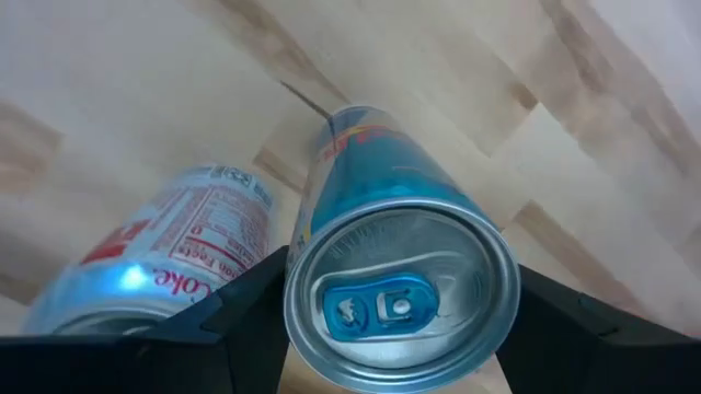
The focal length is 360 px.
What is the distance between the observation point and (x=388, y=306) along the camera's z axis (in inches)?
3.02

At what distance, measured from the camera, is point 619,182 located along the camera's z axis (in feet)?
0.763

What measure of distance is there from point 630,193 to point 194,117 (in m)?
0.276

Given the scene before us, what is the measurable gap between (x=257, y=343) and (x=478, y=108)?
17.8cm

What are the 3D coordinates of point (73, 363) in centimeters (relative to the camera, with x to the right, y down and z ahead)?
(-2.8, 1.6, 3.4)

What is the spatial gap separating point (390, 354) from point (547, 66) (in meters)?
0.191

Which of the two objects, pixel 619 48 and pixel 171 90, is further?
pixel 619 48

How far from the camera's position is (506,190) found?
22.1cm

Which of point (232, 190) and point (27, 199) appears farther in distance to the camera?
point (27, 199)

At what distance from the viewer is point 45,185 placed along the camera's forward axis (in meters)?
0.180

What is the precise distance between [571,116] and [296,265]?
0.209 m

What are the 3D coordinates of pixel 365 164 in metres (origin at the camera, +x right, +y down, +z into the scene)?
(0.003, -0.009, 0.093)

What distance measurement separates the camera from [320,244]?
0.073 meters

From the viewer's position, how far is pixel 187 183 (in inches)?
6.26

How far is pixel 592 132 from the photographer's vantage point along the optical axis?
21.8 cm

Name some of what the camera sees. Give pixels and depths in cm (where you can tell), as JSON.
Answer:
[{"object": "Diet Coke can", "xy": [165, 257]}, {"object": "blue can", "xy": [383, 252], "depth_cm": 7.5}]

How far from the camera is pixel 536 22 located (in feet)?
0.625

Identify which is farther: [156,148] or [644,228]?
[644,228]
